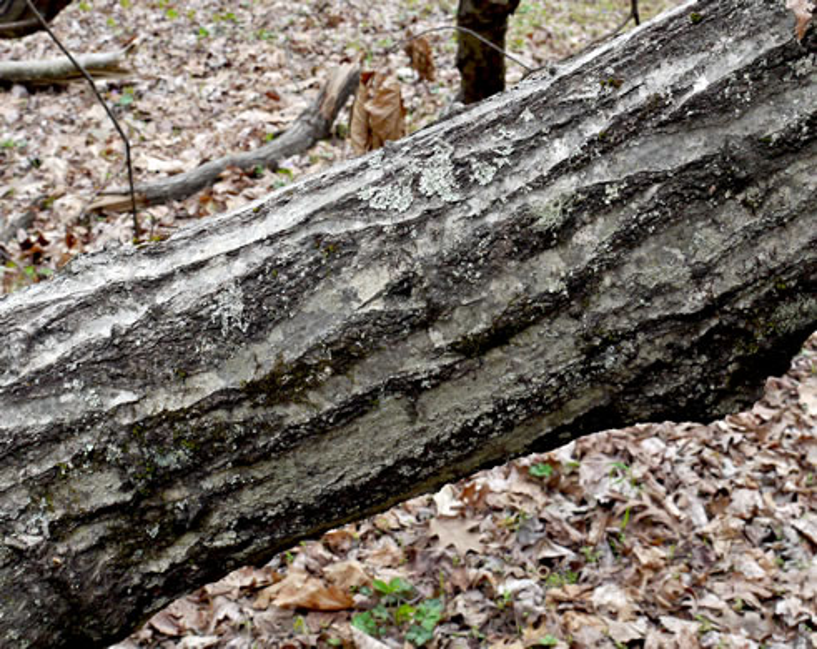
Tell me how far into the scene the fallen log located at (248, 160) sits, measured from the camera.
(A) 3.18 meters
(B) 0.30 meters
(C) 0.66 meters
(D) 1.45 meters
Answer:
A
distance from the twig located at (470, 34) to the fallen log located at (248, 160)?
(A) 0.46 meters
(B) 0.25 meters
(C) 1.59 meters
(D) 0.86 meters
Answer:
D
